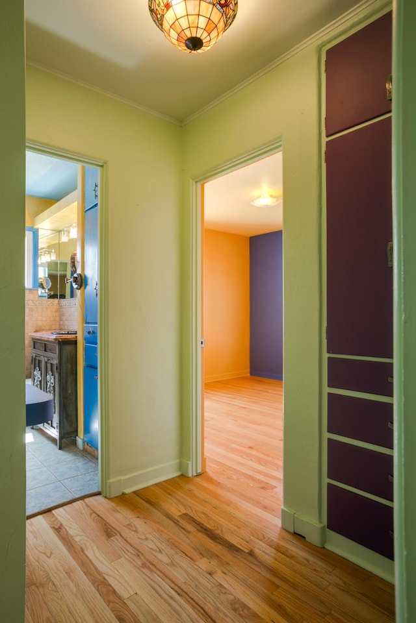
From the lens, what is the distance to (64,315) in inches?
177

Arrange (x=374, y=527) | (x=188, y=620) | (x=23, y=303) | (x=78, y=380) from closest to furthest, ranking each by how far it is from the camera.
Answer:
(x=23, y=303)
(x=188, y=620)
(x=374, y=527)
(x=78, y=380)

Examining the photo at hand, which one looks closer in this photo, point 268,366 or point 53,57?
point 53,57

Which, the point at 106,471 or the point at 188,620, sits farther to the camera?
the point at 106,471

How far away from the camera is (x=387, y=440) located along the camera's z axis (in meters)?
1.63

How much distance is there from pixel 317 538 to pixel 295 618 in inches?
19.6

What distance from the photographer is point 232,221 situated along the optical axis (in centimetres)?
604

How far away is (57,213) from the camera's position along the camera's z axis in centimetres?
423

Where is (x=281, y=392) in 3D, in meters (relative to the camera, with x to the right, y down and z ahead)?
(1.11, 1.23, 5.52)

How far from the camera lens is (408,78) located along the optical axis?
35cm

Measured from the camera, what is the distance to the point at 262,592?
155cm

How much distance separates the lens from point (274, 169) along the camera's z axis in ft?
12.8

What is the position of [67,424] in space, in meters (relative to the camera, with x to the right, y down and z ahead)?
(-1.27, 1.03, 3.30)

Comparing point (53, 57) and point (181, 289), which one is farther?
point (181, 289)

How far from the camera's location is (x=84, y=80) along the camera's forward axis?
2.26 m

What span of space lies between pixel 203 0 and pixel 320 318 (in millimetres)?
1503

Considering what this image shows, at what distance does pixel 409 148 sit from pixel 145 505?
8.00 feet

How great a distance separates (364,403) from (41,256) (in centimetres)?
440

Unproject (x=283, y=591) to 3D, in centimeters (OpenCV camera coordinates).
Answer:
(32, 120, 156)

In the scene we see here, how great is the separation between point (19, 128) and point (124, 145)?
207 centimetres

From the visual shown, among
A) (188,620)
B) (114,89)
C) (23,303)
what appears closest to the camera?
(23,303)

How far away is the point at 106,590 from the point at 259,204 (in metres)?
4.17

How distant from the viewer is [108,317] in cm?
241
